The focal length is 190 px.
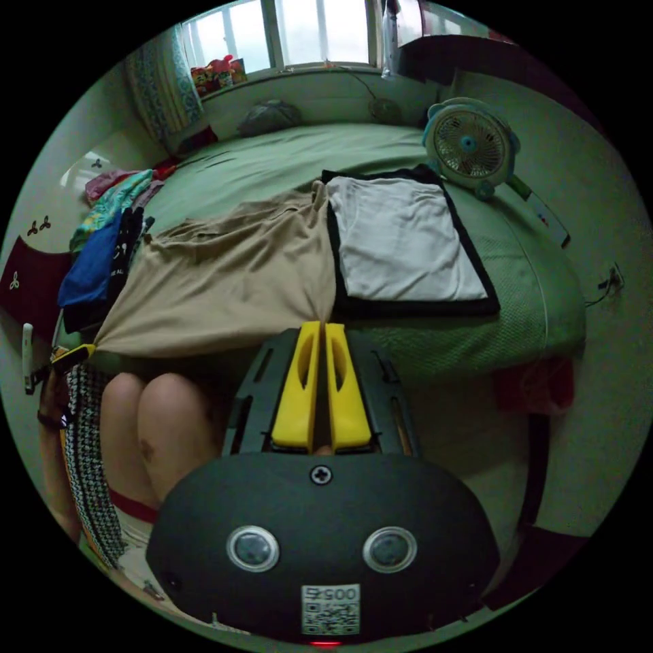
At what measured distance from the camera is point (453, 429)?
25.18 inches

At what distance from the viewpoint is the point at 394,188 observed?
0.348 metres

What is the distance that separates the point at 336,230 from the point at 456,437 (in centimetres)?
88.2

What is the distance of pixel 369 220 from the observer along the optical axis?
311mm

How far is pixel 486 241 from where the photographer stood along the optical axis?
32.2 cm

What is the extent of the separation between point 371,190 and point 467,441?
978 millimetres

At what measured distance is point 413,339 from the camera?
270 mm

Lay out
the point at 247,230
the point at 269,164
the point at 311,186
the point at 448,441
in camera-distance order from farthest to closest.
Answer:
the point at 448,441 > the point at 269,164 > the point at 311,186 > the point at 247,230

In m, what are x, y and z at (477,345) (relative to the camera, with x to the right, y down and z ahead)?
(0.261, 0.026, 0.271)

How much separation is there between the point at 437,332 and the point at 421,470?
0.270 metres

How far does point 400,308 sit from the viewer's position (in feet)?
0.860

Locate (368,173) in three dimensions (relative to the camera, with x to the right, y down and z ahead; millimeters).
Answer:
(109, -429, 411)

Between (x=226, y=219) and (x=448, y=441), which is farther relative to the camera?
(x=448, y=441)

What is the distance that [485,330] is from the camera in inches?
10.52

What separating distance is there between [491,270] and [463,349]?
193 mm

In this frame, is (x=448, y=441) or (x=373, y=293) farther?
(x=448, y=441)

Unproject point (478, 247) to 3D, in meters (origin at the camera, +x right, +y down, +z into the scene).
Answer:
(0.330, -0.183, 0.317)

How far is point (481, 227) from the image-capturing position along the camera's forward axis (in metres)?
0.338

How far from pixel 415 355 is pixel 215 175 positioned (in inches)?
36.91

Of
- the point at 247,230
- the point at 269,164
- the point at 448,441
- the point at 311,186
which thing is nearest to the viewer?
the point at 247,230

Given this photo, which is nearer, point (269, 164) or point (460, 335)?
point (460, 335)

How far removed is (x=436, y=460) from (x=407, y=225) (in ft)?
2.762

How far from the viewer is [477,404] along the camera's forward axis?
26.13 inches
